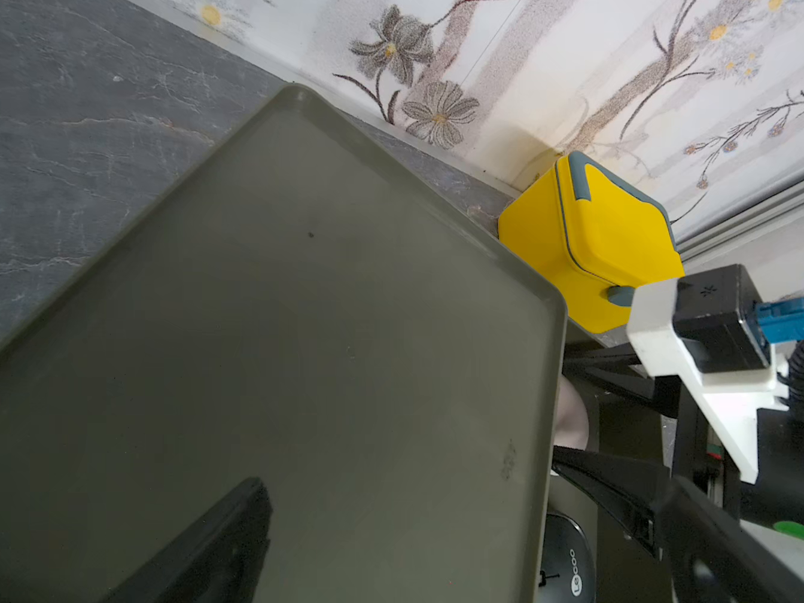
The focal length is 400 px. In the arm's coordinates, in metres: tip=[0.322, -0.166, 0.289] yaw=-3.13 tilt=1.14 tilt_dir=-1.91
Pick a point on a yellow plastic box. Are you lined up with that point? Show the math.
Yellow plastic box: pixel (584, 227)
Spot straight below the gripper: (340, 512)
Error right in the picture ≈ 0.260 m
Error up in the picture ≈ 0.269 m
Picture right, in the arm's axes = (cos(yaw), sin(yaw)) = (cos(-3.13), sin(-3.13)) = (-1.000, -0.012)
Picture up, in the arm's axes = (-sin(yaw), cos(yaw)) = (0.012, -1.000)
Move = error right * picture right + error up * picture up = 0.260 * (-1.000, -0.012) + 0.269 * (0.012, -1.000) = (-0.257, -0.272) m
Target = tip + move = (0.322, -0.166) + (-0.257, -0.272) = (0.065, -0.438) m
Distance to move = sqrt((-0.257)^2 + (-0.272)^2) = 0.374 m
Lined up (within 0.02 m)? 0.374 >= 0.02, so no
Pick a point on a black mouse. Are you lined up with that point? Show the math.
Black mouse: pixel (565, 594)
Spot straight below the gripper: (340, 512)
Error right in the picture ≈ 0.145 m
Error up in the picture ≈ -0.032 m
Picture right, in the arm's axes = (cos(yaw), sin(yaw)) = (cos(-3.13), sin(-3.13)) = (-1.000, -0.012)
Picture up, in the arm's axes = (-sin(yaw), cos(yaw)) = (0.012, -1.000)
Move = error right * picture right + error up * picture up = 0.145 * (-1.000, -0.012) + (-0.032) * (0.012, -1.000) = (-0.145, 0.030) m
Target = tip + move = (0.322, -0.166) + (-0.145, 0.030) = (0.177, -0.136) m
Distance to move = sqrt((-0.145)^2 + 0.030^2) = 0.148 m
Lined up (within 0.02 m)? 0.148 >= 0.02, so no
